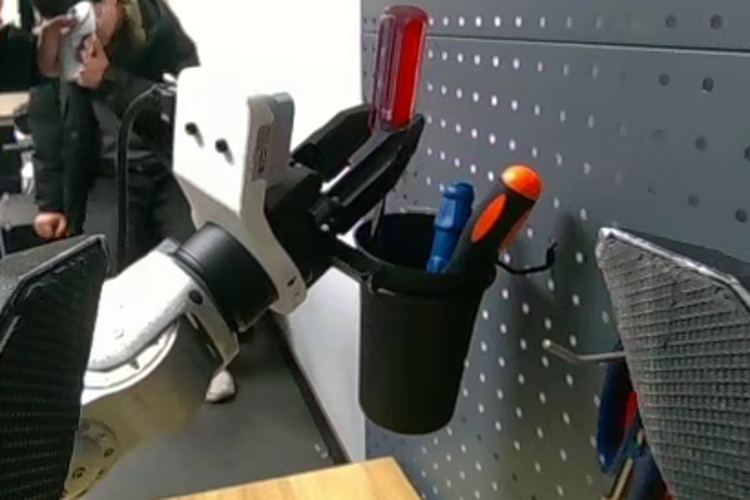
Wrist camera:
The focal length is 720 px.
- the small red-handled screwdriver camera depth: 38.2 cm
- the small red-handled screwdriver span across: 2.4 cm
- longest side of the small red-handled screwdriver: 6.6 cm
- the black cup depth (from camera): 39.5 cm
